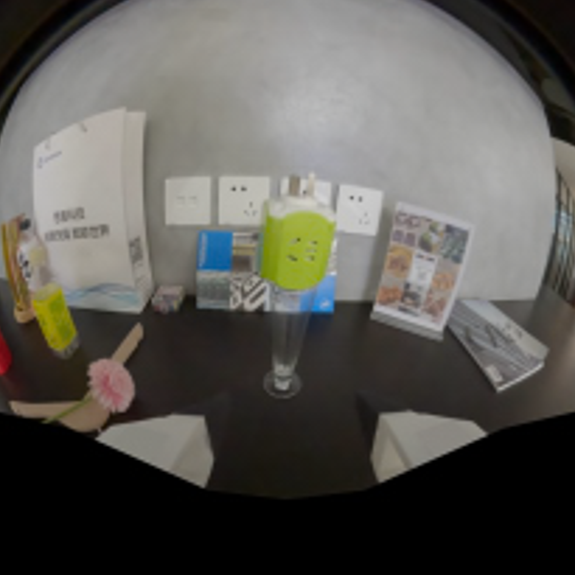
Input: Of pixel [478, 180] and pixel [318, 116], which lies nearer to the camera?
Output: Pixel [318, 116]
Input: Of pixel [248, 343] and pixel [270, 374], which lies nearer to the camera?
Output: Pixel [270, 374]
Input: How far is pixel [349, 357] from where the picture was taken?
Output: 0.341 meters
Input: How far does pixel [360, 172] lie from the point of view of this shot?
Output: 0.387 meters
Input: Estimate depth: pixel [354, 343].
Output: 0.372 meters
